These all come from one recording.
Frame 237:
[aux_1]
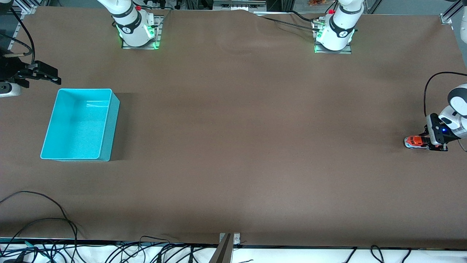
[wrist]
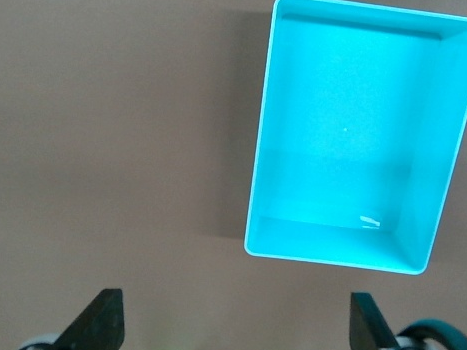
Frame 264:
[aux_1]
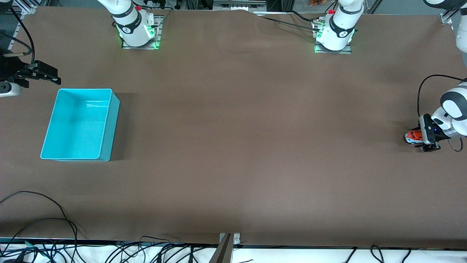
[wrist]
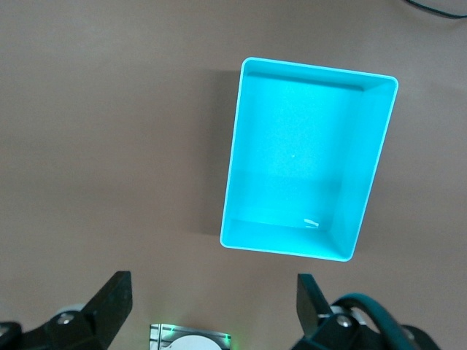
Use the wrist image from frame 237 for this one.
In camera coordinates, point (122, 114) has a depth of 57.3 cm.
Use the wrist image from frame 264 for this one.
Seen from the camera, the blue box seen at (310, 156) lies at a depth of 56.2 cm.
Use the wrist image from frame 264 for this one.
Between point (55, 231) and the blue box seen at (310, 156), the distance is 57.5 cm.
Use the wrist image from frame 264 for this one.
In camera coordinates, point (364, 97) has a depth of 52.3 cm.
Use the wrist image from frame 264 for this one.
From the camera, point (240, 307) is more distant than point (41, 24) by 15.7 cm.
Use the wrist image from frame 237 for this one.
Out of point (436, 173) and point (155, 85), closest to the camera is point (436, 173).
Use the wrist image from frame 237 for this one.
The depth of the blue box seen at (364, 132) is 54.4 cm.
